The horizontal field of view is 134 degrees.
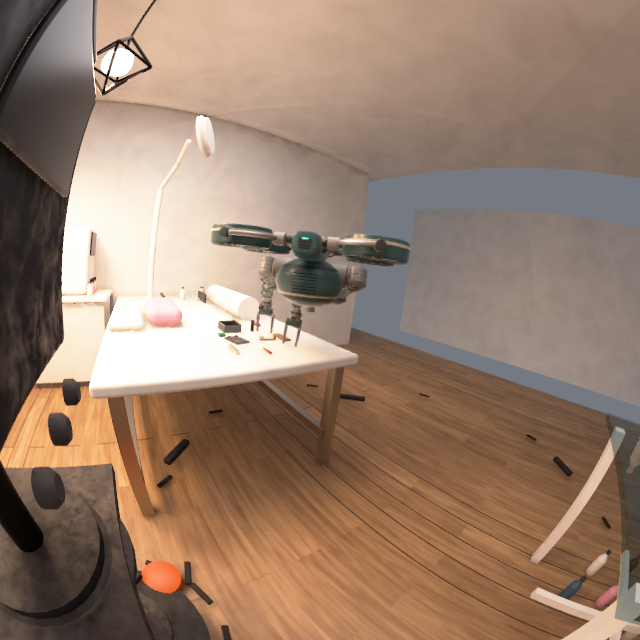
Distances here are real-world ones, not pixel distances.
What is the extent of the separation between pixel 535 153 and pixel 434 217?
3.590 meters

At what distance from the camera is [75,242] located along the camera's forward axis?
1.640m

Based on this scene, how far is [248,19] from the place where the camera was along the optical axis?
100.6 centimetres

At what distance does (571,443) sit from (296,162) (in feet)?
15.462

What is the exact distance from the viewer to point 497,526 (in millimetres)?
1001

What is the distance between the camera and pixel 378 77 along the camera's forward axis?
165.3 cm

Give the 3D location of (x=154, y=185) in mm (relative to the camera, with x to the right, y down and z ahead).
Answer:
(-1800, -1463, 2342)

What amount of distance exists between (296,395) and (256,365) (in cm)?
153.0

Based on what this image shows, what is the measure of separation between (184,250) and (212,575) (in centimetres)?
295.5

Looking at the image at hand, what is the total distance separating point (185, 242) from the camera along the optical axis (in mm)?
2740

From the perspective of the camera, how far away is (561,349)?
11.637 feet

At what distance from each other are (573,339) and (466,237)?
301.7 cm

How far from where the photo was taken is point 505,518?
1.046 metres

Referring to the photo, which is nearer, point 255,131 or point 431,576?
point 431,576

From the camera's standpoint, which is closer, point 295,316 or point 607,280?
point 295,316

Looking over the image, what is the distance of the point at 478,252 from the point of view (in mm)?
4842

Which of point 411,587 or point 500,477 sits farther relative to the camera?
point 500,477

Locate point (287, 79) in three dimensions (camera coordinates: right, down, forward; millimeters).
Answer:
(-298, -2204, 1807)

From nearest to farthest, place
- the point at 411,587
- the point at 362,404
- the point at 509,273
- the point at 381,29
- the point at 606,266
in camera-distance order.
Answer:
the point at 411,587 → the point at 381,29 → the point at 362,404 → the point at 606,266 → the point at 509,273

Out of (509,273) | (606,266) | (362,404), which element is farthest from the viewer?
(509,273)

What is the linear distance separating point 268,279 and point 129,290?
2196 millimetres

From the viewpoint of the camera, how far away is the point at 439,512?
118.7 cm

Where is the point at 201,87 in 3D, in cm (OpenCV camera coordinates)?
(-117.9, -231.4, 183.7)
